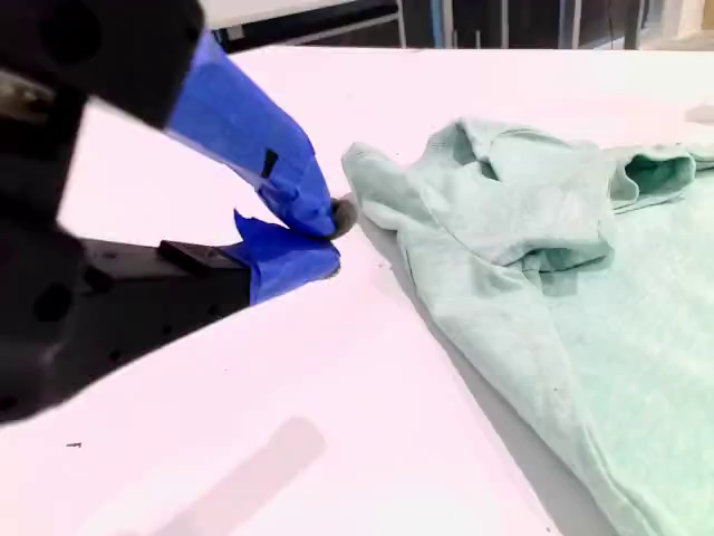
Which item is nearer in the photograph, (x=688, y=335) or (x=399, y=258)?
(x=688, y=335)

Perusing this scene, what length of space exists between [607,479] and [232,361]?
12.2 cm

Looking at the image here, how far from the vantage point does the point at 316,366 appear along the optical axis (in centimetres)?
15.2

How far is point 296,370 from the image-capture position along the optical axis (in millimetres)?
152

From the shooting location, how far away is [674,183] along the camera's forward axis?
0.19 meters

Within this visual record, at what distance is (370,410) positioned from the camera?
0.13 meters

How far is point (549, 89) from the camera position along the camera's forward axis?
0.36m

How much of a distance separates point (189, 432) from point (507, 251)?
0.12 m

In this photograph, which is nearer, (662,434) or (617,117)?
(662,434)

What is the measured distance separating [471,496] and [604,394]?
0.153ft

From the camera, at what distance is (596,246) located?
156mm

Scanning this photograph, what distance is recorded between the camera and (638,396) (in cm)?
11.6

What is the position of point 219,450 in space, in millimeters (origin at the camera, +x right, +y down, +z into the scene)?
(-42, 53, 131)

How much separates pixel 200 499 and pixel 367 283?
100 mm

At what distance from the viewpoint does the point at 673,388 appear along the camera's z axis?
11.6cm

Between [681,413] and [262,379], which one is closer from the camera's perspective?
[681,413]

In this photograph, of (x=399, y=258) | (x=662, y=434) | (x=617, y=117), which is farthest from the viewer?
(x=617, y=117)

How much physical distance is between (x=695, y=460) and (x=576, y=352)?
3.9 cm

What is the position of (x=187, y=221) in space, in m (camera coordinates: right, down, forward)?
(-0.105, -0.032, 0.267)

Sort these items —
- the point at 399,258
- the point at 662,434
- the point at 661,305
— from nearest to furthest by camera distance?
the point at 662,434 → the point at 661,305 → the point at 399,258

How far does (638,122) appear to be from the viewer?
272mm

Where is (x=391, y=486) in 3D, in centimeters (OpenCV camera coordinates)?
(0.8, 5.4, 11.2)

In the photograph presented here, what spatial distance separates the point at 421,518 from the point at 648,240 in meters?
0.14
